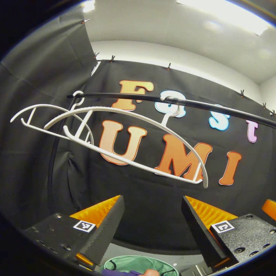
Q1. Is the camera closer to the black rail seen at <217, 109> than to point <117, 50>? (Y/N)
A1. Y

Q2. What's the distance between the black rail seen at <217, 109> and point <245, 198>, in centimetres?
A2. 96.9 centimetres

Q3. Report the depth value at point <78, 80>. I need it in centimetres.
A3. 78.7 centimetres

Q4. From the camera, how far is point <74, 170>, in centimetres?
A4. 82.8 centimetres

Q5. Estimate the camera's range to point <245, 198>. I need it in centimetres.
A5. 56.7 centimetres

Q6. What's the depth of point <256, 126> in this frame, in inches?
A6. 27.6 inches

